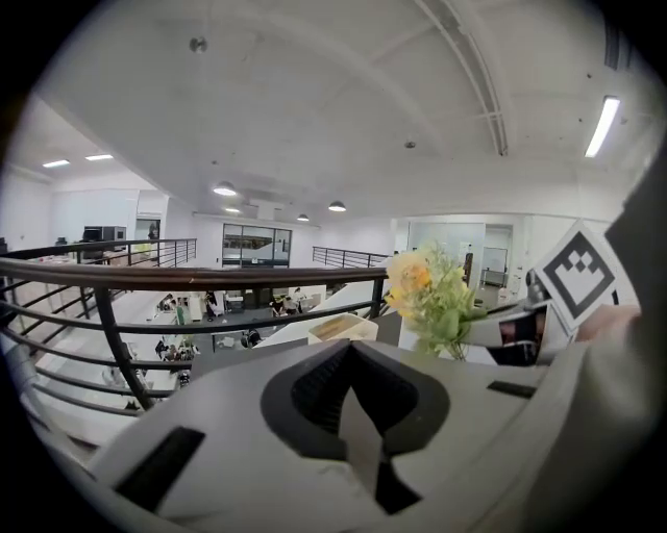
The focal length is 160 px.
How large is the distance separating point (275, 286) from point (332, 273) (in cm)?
27.6

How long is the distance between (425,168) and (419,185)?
0.491 metres

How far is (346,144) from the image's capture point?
3.014m

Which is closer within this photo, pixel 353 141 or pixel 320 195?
pixel 353 141

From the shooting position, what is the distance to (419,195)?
360.9 cm

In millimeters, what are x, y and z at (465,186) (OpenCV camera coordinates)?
(2709, -1708, 2792)

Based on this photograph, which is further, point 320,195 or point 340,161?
point 320,195

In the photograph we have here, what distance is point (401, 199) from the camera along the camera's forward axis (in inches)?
157.19

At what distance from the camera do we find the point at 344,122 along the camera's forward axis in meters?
2.381

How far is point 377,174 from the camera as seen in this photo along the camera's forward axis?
4186 millimetres

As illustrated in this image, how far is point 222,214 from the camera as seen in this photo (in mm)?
5181

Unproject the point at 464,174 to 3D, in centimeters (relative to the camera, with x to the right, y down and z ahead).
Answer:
(283.6, -209.9, 287.4)

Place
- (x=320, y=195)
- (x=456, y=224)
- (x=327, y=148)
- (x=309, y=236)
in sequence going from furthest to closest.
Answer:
1. (x=309, y=236)
2. (x=320, y=195)
3. (x=456, y=224)
4. (x=327, y=148)

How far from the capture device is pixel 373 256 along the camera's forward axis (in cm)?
518.2

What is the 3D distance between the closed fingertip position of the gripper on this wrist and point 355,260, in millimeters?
5586

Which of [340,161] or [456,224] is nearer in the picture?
[340,161]

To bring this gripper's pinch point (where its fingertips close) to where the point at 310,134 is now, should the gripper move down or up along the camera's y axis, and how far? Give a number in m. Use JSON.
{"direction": "up", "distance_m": 2.738}

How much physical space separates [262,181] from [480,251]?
7.126m

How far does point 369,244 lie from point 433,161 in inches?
123.47

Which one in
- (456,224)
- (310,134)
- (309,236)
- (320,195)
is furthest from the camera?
(309,236)

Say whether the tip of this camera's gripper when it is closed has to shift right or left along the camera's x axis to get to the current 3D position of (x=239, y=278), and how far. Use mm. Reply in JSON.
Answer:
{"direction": "left", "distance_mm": 389}

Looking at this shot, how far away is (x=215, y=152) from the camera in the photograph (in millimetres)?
2564

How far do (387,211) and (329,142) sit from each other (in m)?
2.425

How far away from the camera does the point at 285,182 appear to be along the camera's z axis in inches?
182.51

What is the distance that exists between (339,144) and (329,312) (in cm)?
367.5

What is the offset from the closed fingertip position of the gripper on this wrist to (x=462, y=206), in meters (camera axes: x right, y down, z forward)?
(2.623, -1.313, 2.799)

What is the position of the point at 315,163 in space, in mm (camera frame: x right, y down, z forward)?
(-773, -2662, 3765)
